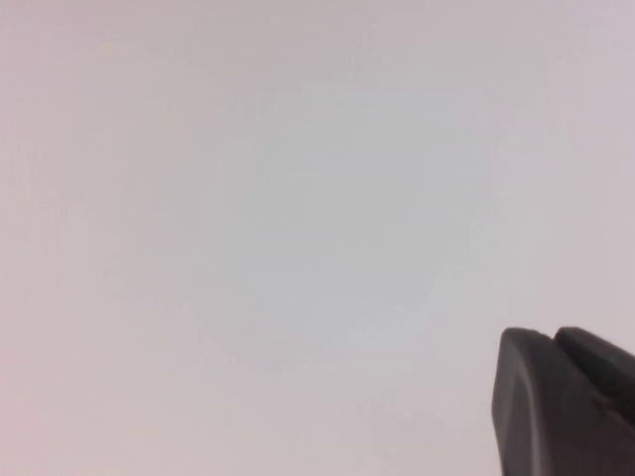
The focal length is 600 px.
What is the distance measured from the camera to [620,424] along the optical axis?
0.077 metres

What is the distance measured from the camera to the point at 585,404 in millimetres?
81

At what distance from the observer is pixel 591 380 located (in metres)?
0.090

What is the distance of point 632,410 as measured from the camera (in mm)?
80

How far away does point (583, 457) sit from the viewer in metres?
0.067

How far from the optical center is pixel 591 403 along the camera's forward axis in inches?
3.22

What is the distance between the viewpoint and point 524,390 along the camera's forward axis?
0.088m

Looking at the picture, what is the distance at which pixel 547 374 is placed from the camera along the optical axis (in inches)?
3.54

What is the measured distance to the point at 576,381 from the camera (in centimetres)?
8.8
